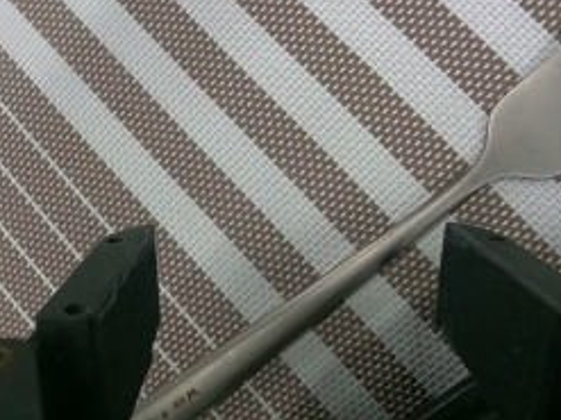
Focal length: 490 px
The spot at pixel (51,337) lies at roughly seven centimetres from the camera.
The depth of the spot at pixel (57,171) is fourteen centimetres.
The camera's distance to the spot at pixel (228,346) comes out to thirteen centimetres.
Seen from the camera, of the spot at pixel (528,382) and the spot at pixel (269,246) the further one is the spot at pixel (269,246).
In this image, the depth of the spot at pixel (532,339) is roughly seven centimetres.
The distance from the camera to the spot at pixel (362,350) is thirteen centimetres.
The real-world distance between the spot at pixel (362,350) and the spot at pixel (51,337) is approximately eight centimetres.
